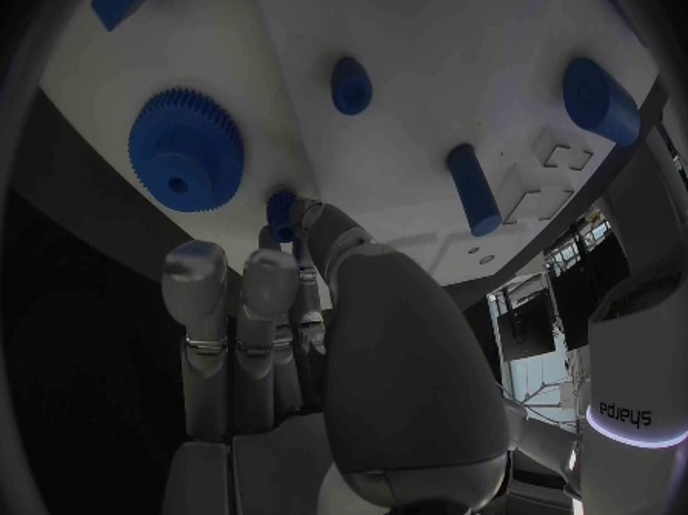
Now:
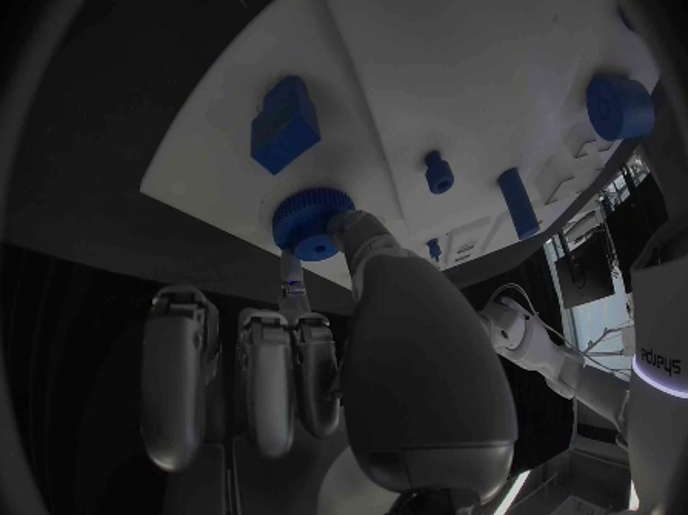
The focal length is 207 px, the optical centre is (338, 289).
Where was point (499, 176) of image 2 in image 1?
[449, 152]
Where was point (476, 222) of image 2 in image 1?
[419, 237]
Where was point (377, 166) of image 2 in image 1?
[278, 94]
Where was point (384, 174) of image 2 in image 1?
[287, 110]
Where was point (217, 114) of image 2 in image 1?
out of view
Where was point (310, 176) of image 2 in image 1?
[189, 91]
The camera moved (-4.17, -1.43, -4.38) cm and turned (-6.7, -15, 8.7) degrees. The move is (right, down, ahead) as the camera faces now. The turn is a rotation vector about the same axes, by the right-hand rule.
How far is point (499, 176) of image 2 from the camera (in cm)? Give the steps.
In image 1: (449, 152)
Lens distortion: too large to triangulate
Depth ≈ 10.8 cm
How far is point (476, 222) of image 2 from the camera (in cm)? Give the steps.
In image 1: (419, 237)
Lens distortion: too large to triangulate
Depth ≈ 19.9 cm
